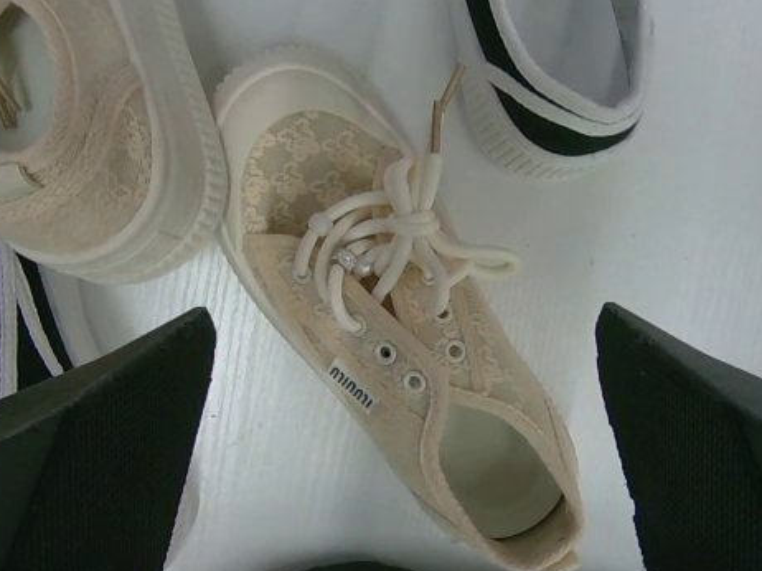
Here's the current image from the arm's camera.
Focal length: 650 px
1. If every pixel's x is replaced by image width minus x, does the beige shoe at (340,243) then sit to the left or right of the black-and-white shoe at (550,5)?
Right
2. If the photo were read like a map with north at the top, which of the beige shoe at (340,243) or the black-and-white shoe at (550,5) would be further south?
The beige shoe
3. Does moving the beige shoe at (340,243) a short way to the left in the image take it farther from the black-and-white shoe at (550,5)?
Yes
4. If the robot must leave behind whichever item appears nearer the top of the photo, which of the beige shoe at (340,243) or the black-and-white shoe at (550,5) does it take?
The beige shoe
